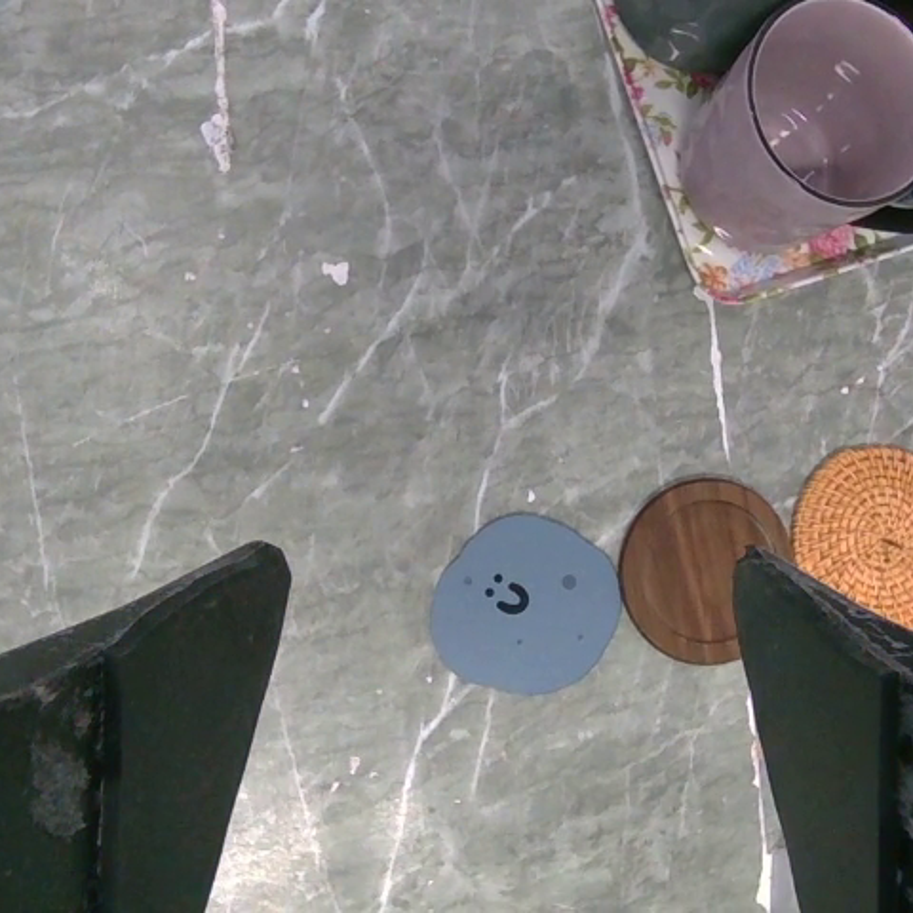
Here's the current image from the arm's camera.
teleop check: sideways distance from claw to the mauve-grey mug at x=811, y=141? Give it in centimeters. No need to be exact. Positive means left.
-13
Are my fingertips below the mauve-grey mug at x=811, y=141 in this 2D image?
yes
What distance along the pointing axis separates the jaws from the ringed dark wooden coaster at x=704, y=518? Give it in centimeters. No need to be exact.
15
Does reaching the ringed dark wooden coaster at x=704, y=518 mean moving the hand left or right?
right
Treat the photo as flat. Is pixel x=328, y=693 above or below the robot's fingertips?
below
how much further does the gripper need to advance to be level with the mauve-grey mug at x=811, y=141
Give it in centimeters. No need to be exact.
28
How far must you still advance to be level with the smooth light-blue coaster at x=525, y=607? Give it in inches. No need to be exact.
4
